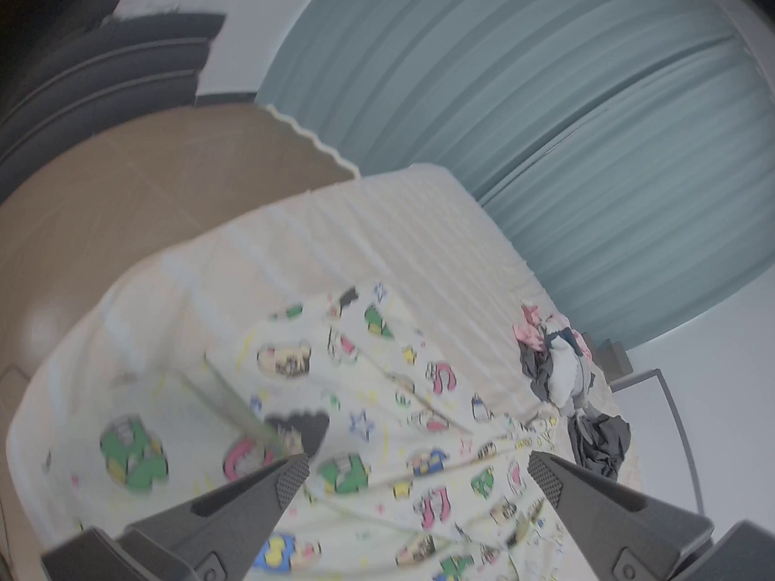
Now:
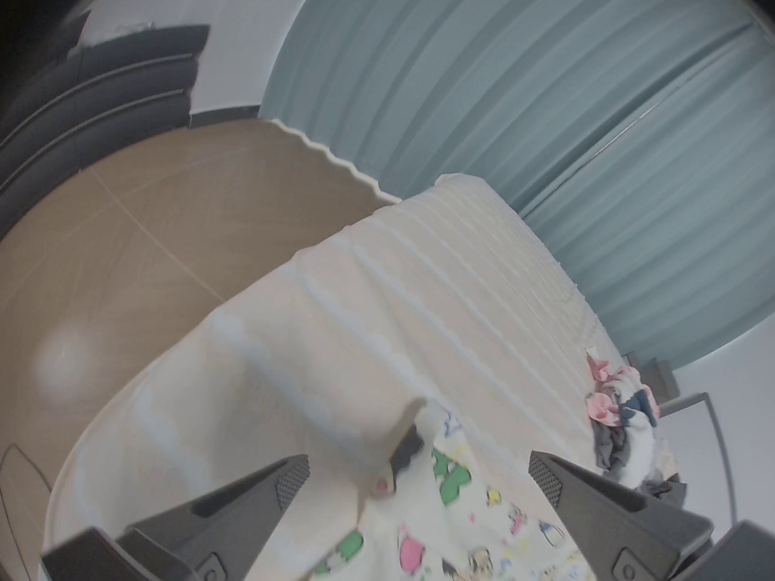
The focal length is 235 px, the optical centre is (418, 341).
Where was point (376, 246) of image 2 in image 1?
[353, 193]
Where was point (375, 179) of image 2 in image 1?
[356, 165]
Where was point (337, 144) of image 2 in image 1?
[325, 132]
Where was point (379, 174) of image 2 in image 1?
[361, 161]
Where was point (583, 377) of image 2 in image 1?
[513, 312]
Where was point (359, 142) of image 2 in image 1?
[345, 130]
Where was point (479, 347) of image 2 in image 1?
[415, 256]
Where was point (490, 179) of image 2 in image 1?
[456, 170]
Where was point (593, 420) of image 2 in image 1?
[519, 341]
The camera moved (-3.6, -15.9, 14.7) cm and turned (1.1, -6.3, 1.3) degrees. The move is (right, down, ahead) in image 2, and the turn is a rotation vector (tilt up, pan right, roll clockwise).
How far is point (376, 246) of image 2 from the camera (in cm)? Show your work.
Same point in image 1: (353, 193)
Lens distortion: too large to triangulate
Depth ~ 26.2 cm
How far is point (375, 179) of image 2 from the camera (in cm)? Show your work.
Same point in image 1: (356, 165)
Lens distortion: too large to triangulate
Depth ~ 116.8 cm
